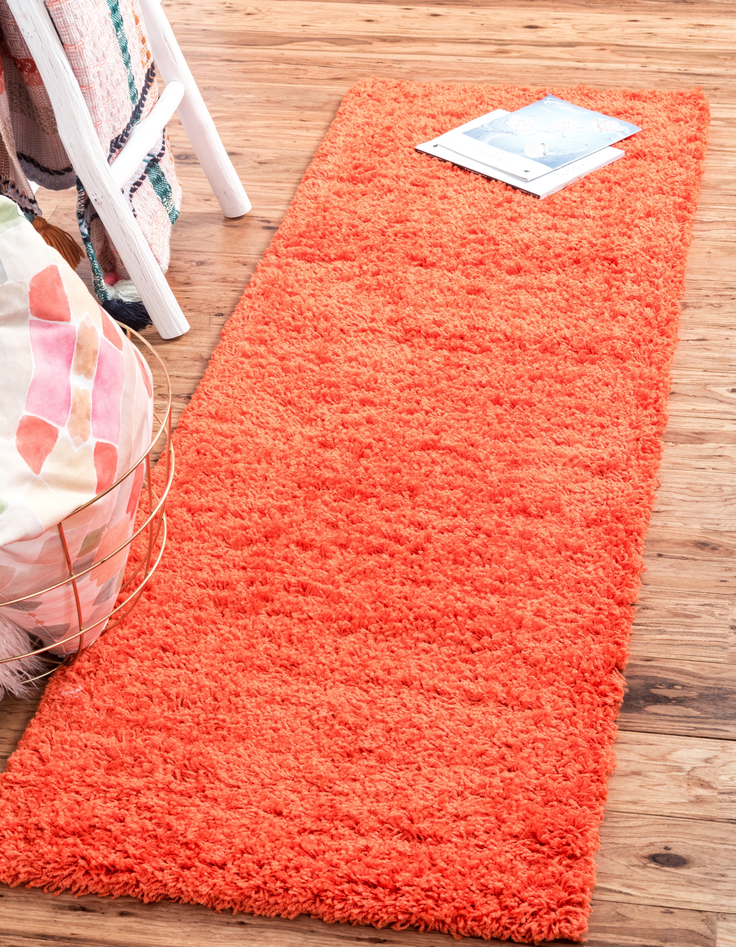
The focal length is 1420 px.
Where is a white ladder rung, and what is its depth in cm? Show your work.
Position in the image: (147, 134)
Endpoints: (114, 182), (181, 82)
Apparent span = sqrt((181 - 114)^2 + (182 - 82)^2) = 120 px
Real span: about 24.0 cm
Distance from the camera = focal length * real span / apparent span = 1420 * 24.0 / 120 = 284.0 cm
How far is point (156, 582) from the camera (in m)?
2.477
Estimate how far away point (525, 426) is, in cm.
265.8
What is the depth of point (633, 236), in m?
3.019
